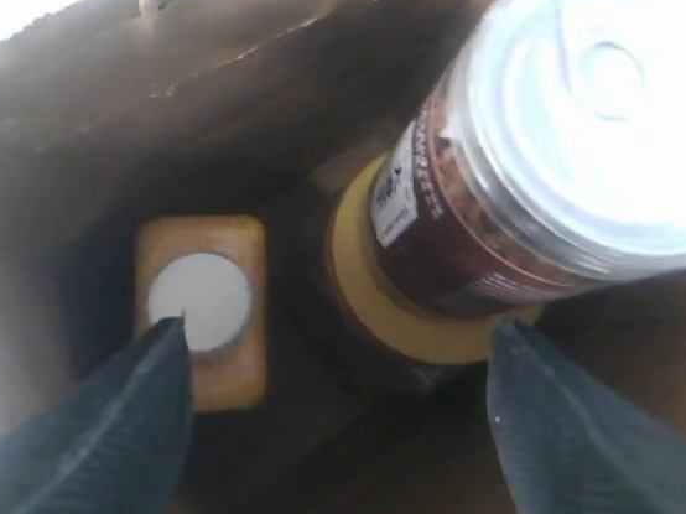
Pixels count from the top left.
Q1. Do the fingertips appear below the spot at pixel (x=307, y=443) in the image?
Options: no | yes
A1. no

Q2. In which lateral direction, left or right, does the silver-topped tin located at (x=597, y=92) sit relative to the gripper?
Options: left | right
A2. right

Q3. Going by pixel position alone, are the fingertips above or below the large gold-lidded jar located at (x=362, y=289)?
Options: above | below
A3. below

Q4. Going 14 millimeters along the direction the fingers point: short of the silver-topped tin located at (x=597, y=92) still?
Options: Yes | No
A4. Yes

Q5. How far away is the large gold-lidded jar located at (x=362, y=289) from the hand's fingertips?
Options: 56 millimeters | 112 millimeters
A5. 112 millimeters

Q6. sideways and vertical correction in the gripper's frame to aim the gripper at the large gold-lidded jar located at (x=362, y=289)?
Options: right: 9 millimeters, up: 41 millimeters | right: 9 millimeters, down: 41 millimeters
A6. right: 9 millimeters, down: 41 millimeters

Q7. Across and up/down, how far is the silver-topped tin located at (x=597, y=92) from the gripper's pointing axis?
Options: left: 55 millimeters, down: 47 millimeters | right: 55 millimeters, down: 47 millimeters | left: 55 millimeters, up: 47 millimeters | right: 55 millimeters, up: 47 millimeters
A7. right: 55 millimeters, up: 47 millimeters

